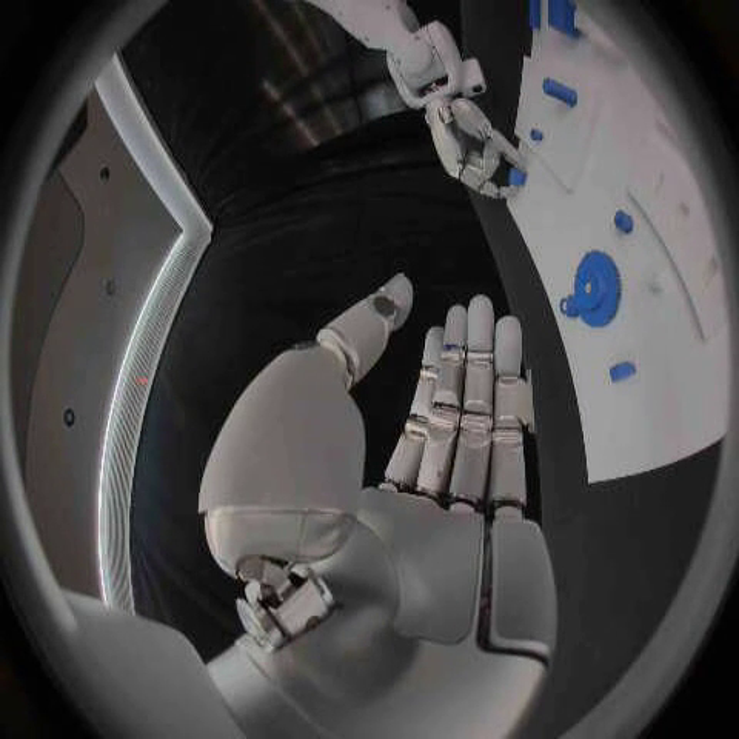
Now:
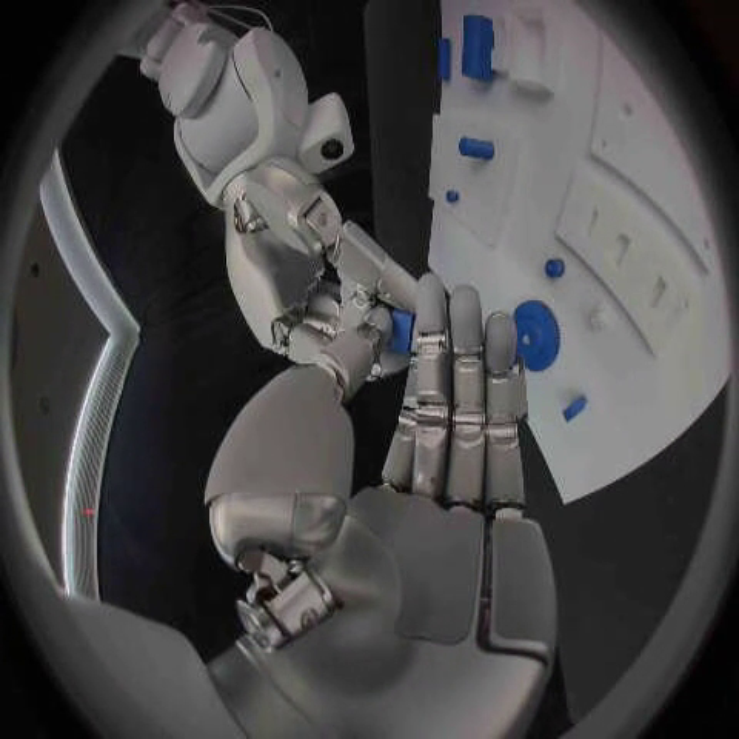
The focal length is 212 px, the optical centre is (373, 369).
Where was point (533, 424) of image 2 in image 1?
[581, 382]
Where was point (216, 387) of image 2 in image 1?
[287, 284]
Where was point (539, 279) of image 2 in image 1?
[608, 231]
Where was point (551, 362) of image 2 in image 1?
[608, 320]
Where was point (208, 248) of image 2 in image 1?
[289, 159]
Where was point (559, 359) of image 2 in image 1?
[616, 317]
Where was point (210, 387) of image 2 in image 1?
[281, 283]
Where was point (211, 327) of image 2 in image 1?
[288, 231]
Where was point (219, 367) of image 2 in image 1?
[292, 267]
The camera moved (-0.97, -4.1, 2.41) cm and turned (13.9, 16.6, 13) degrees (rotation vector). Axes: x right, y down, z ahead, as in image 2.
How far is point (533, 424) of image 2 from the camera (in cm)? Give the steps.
Match in image 1: (581, 382)
Lens distortion: too large to triangulate
Estimated depth ≈ 21.3 cm
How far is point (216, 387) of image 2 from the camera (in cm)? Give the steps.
Match in image 1: (287, 284)
Lens distortion: too large to triangulate
Estimated depth ≈ 70.6 cm
